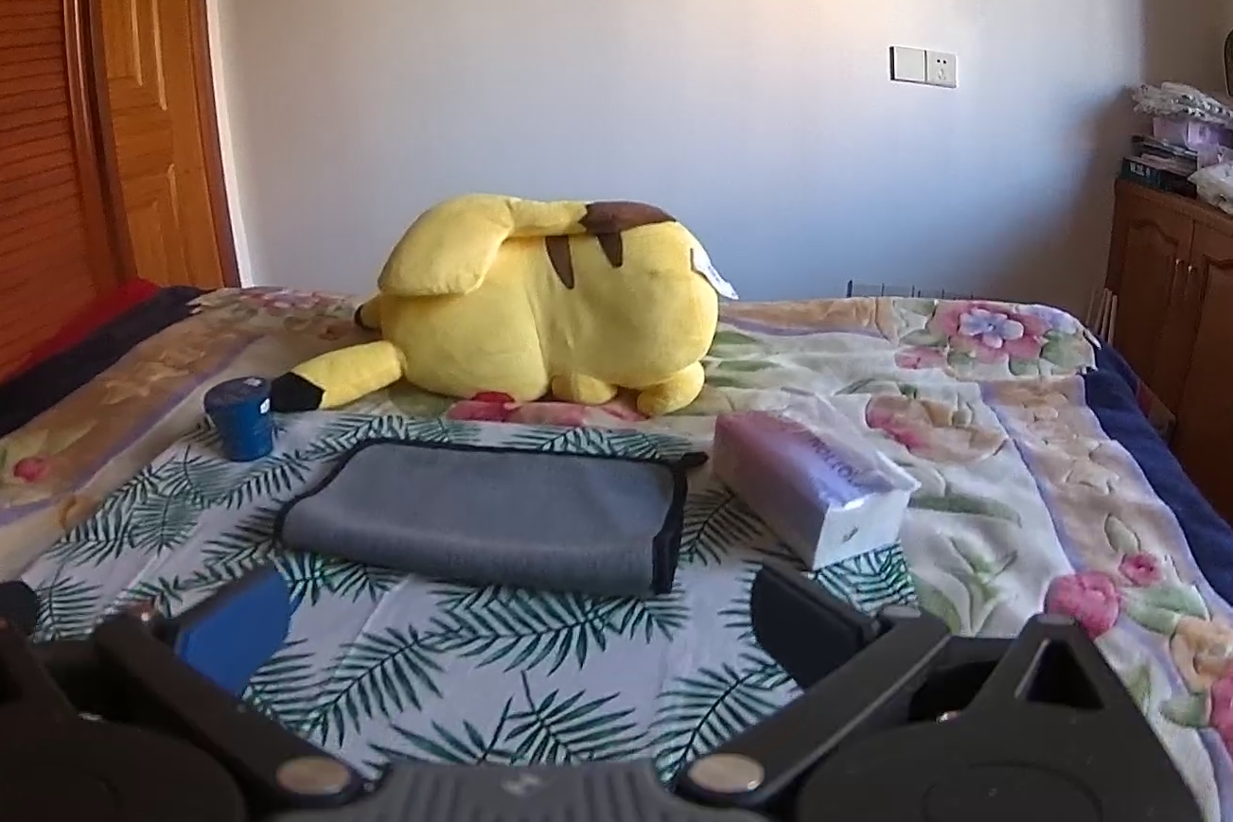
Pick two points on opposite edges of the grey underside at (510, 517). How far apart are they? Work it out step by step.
Actual size: about 26.8 cm
Edge pixels: (302, 499), (659, 530)
Size in pixels = sqrt((659 - 302)^2 + (530 - 499)^2) = 358 px
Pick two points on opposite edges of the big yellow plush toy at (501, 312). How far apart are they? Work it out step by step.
Actual size: about 21.0 cm
Edge pixels: (501, 392), (503, 197)
Size in pixels = sqrt((503 - 501)^2 + (392 - 197)^2) = 195 px
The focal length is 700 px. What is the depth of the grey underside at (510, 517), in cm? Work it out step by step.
Depth = focal length * actual size / size in pixels = 700 * 26.8 / 358 = 52.4 cm
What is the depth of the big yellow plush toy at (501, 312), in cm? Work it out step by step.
Depth = focal length * actual size / size in pixels = 700 * 21.0 / 195 = 75.4 cm
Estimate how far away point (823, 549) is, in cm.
43.7
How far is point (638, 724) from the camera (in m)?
0.342
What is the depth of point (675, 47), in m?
1.436
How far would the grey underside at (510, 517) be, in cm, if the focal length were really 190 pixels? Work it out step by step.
Depth = focal length * actual size / size in pixels = 190 * 26.8 / 358 = 14.2 cm
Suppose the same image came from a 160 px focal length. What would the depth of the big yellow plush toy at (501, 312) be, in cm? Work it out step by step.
Depth = focal length * actual size / size in pixels = 160 * 21.0 / 195 = 17.2 cm
